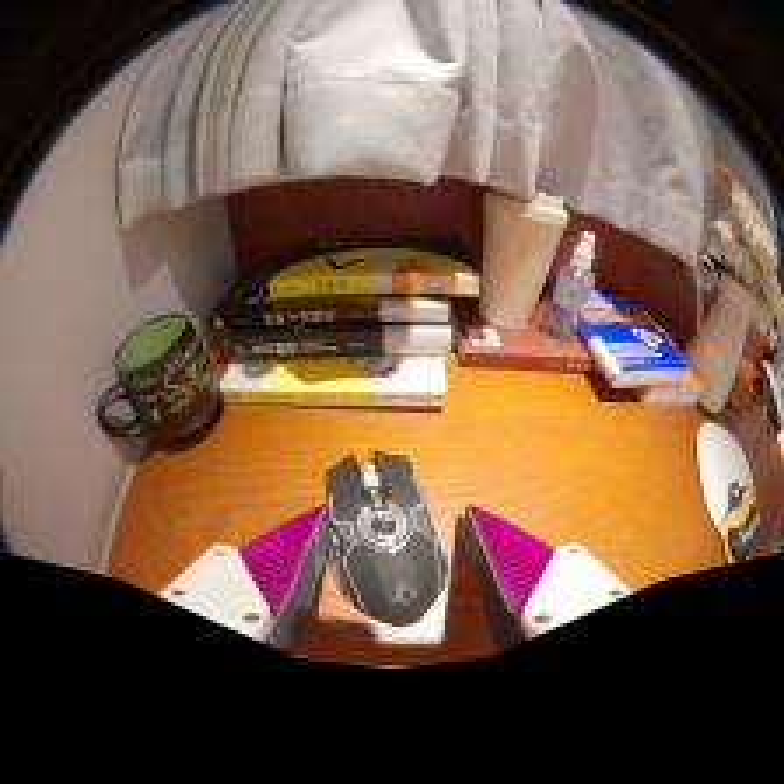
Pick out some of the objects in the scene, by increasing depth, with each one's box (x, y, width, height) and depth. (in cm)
- black mug: [98, 315, 122, 126], 18.5 cm
- white cup with lid: [480, 189, 90, 140], 24.9 cm
- clear spray bottle: [542, 231, 53, 115], 26.1 cm
- book: [220, 357, 228, 53], 26.5 cm
- book: [224, 326, 231, 34], 27.1 cm
- book: [266, 234, 214, 67], 28.1 cm
- book: [210, 262, 242, 70], 28.2 cm
- book: [578, 284, 112, 104], 28.6 cm
- book: [455, 298, 143, 76], 31.1 cm

